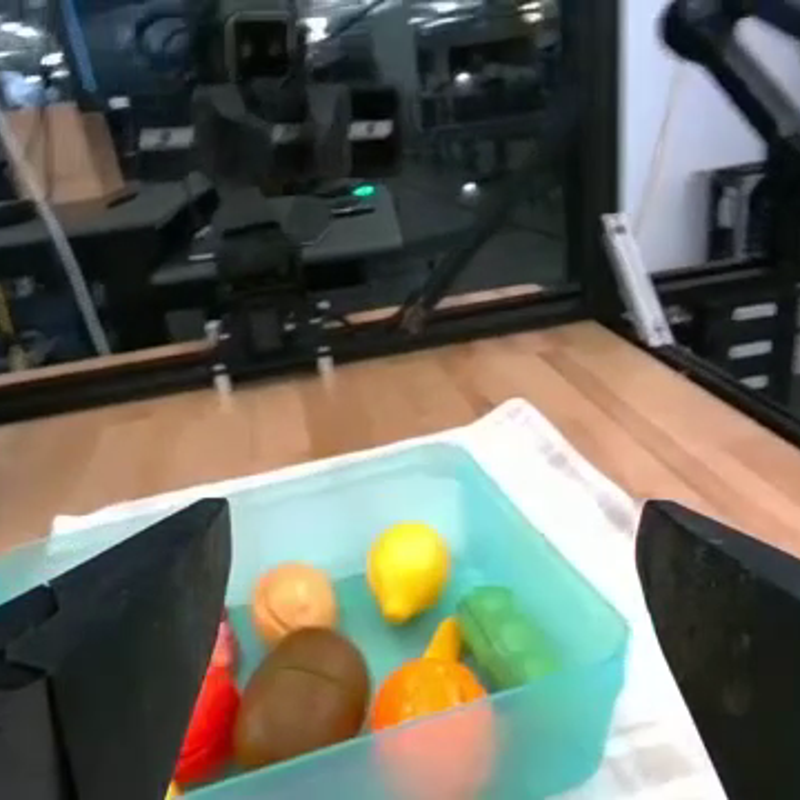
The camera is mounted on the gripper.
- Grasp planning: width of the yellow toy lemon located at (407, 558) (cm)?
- About 4.4 centimeters.
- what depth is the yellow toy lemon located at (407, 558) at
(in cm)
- About 36.8 centimeters.
